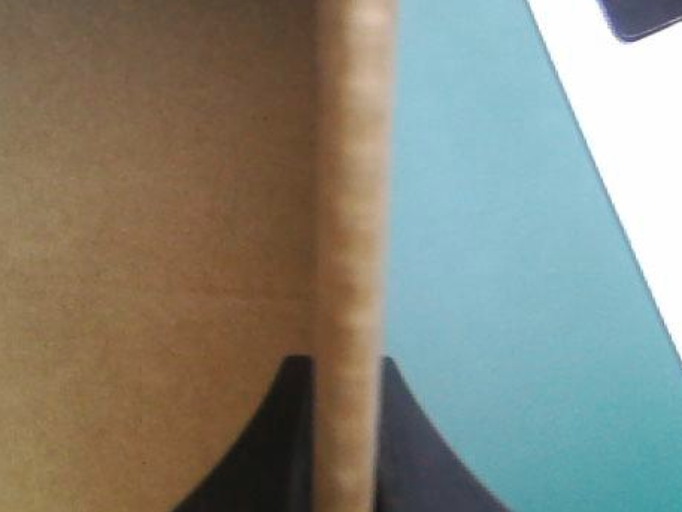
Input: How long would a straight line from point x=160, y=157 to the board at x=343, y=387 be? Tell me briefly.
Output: That's roughly 9.4 cm.
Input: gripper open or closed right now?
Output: Looks closed on the cardboard edge.
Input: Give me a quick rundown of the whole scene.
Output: A brown cardboard surface fills the left side, with its blurry edge running top to bottom near the middle of the view. Two dark gripper fingers come in from the bottom, one on each side of that edge. To the right is a teal surface, then a bright white area with part of a dark rounded-corner object at the top right.
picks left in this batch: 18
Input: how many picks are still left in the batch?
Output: There are 18 picks left in the batch.
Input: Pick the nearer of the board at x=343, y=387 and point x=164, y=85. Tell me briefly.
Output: The board at x=343, y=387 is closer to the camera.
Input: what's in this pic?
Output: A close-up of a cardboard edge between two dark gripper fingers, with a teal surface and a white area off to the right.
